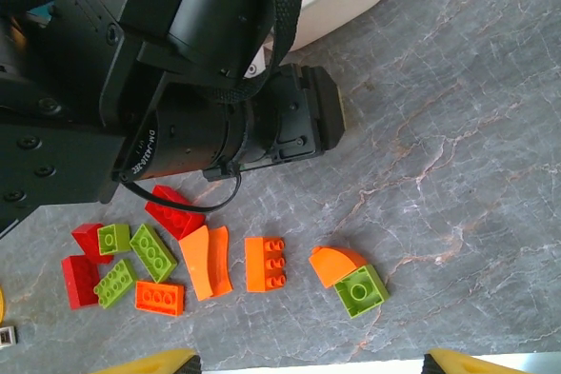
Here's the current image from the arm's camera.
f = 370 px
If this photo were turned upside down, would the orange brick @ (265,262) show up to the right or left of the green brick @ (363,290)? Right.
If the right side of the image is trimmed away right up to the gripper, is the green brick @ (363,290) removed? Yes.
